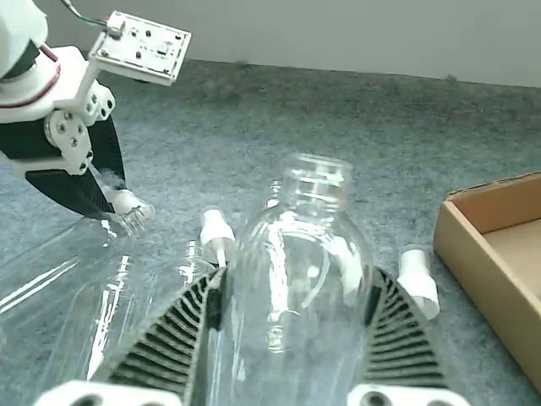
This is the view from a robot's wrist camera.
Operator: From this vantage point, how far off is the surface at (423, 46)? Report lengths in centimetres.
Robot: It's 39 centimetres away.
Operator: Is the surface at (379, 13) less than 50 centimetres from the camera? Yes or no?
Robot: yes
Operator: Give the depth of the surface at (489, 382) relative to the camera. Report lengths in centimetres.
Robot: Somewhere near 19 centimetres.
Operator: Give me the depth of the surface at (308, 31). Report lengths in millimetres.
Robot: Depth: 425 millimetres.
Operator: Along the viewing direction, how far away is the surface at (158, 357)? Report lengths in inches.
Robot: Somewhere near 4 inches.
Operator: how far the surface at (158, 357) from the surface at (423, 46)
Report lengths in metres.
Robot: Straight line: 0.40 metres.
